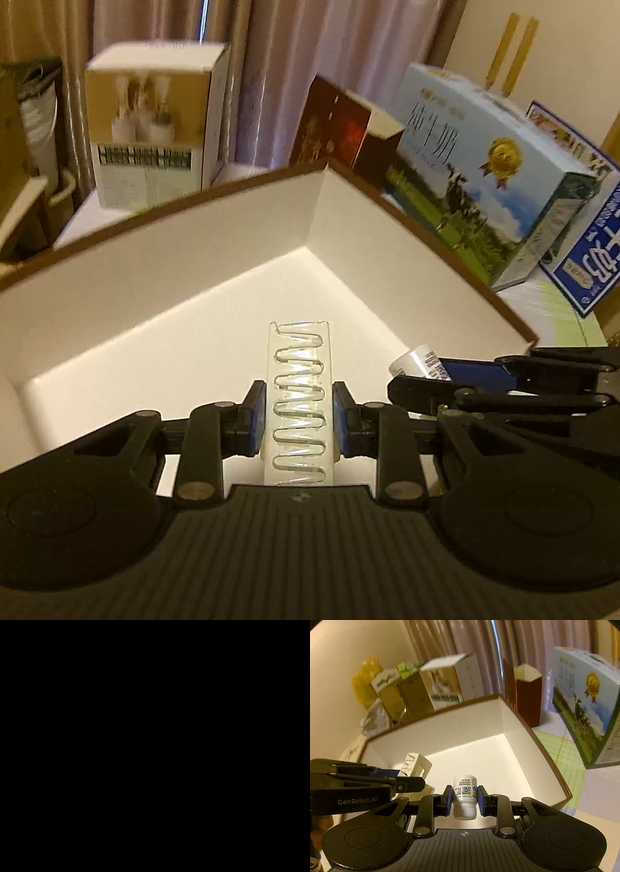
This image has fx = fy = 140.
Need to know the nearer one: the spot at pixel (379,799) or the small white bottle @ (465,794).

The spot at pixel (379,799).

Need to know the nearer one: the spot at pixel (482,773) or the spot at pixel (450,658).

The spot at pixel (482,773).

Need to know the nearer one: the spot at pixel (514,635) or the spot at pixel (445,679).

The spot at pixel (445,679).

